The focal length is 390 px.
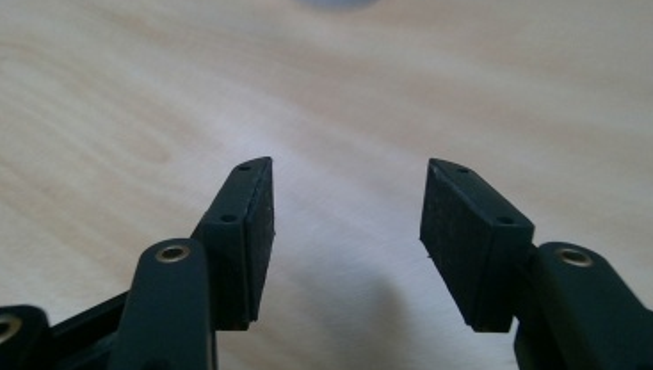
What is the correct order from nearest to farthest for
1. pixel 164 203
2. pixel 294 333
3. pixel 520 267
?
pixel 520 267 < pixel 294 333 < pixel 164 203

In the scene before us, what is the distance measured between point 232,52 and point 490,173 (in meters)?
0.124

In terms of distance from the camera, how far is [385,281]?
123 millimetres

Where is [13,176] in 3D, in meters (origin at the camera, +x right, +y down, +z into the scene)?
(-0.114, -0.003, 0.137)

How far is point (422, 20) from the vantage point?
197mm

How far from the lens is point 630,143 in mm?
158

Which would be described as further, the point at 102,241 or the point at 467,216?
the point at 102,241

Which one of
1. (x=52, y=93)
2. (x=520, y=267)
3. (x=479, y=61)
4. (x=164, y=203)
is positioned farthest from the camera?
(x=479, y=61)

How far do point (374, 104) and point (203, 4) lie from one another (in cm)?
10.8

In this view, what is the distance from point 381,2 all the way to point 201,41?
96 millimetres

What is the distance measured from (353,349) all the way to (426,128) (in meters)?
0.090

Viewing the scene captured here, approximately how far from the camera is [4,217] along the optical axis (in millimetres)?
129

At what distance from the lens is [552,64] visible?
0.598ft

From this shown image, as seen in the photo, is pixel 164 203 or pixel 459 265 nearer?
pixel 459 265

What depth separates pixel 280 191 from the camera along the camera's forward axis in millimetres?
139

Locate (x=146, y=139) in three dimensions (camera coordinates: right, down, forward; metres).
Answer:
(-0.070, -0.018, 0.149)

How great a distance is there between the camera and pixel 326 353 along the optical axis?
11.1cm

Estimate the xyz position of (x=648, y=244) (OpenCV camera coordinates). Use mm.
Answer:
(110, 20, 134)

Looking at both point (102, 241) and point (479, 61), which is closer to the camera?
point (102, 241)

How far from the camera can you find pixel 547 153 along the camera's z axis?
6.05 inches

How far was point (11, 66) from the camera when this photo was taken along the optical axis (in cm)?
16.7

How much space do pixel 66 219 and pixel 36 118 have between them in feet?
0.175

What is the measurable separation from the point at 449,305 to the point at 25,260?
13.4 cm
